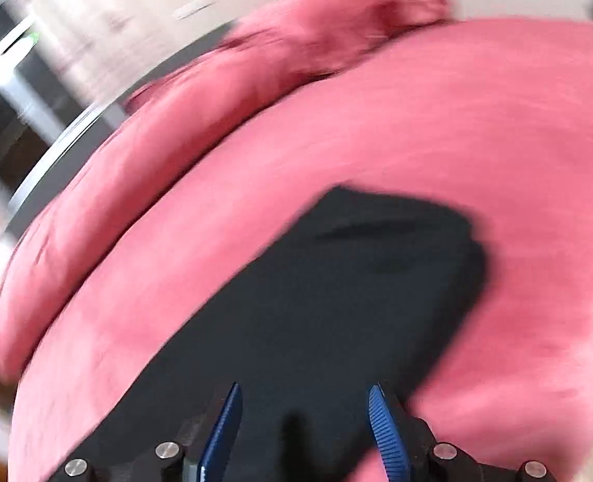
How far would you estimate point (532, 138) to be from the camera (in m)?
0.22

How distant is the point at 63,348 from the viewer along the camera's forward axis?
451 mm

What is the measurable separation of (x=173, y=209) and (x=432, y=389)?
1.679ft

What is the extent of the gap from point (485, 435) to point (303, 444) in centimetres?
9.1

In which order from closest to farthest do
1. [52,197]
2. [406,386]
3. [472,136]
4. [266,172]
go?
1. [406,386]
2. [472,136]
3. [266,172]
4. [52,197]

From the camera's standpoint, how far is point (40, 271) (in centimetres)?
57.3

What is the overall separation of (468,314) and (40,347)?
34.68 inches

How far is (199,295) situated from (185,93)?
0.55m

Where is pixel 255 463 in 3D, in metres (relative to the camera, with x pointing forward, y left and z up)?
(0.142, 0.024, -0.118)

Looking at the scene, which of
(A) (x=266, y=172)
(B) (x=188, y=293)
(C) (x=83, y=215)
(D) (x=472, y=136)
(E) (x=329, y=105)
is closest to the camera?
(D) (x=472, y=136)

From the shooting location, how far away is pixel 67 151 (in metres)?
1.41

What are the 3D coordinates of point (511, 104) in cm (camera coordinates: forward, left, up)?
(27.0, -22.7, 16.3)

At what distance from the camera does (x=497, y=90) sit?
0.30 m

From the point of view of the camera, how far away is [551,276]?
0.444 feet

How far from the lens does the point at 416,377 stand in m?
0.14

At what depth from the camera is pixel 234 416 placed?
9.4 centimetres

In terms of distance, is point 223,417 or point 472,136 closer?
point 223,417

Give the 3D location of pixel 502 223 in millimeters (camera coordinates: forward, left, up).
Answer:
(178, -133, 17)

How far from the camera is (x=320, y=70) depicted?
0.65 meters

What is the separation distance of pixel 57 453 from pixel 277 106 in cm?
73.8

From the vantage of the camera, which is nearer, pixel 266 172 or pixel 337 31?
pixel 266 172

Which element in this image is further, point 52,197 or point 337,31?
point 52,197

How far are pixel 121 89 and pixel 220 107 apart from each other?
4.421 feet
